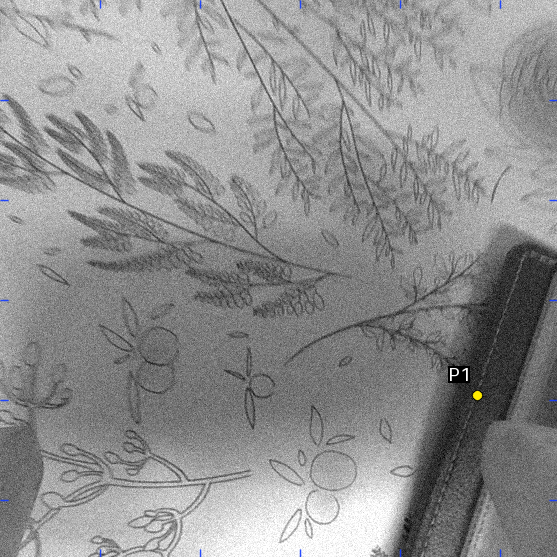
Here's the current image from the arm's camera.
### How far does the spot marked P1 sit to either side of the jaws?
Right by 58 millimetres.

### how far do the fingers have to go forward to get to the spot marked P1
Approx. 26 millimetres.

